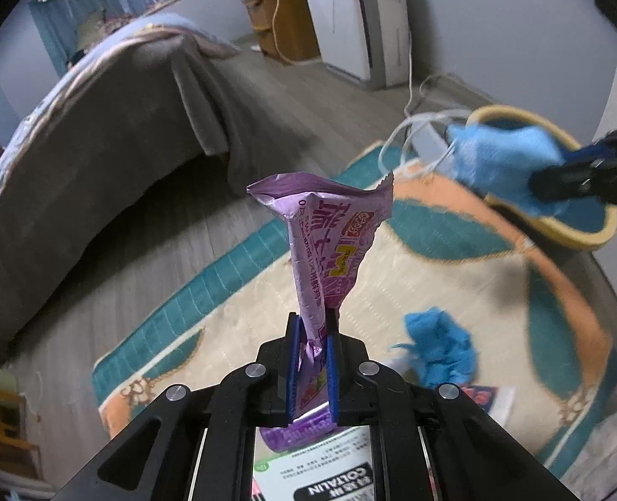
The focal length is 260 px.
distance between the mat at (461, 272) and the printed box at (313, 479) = 209 millimeters
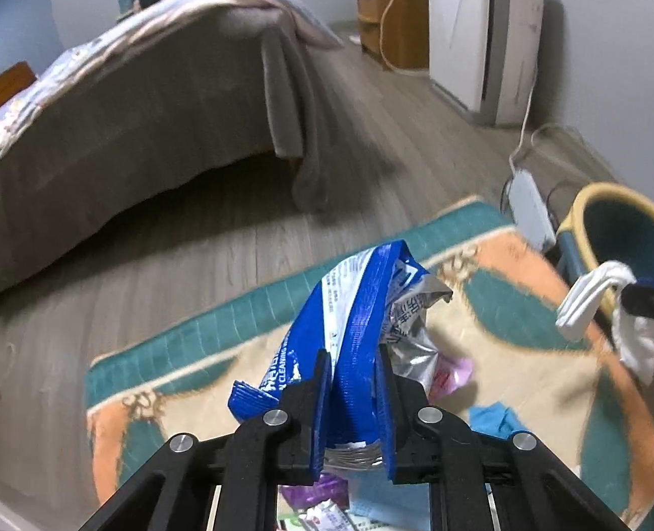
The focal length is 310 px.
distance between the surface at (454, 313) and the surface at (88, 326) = 813 millimeters
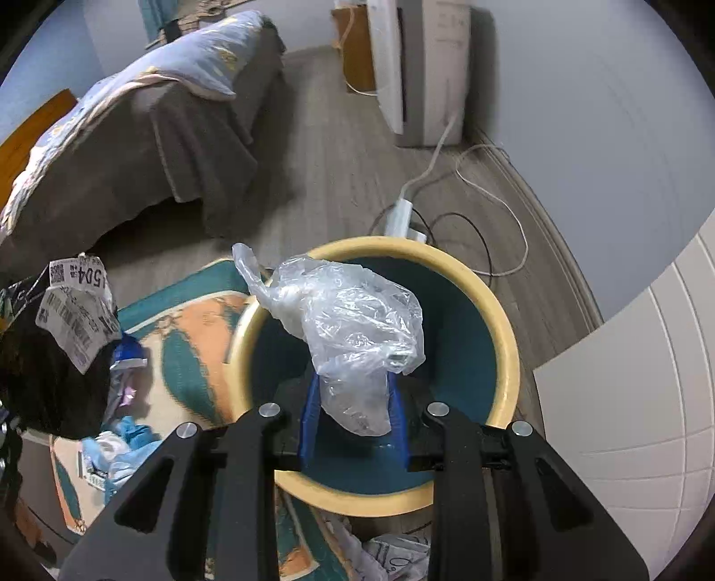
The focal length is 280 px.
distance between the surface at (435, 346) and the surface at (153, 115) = 725 millimeters
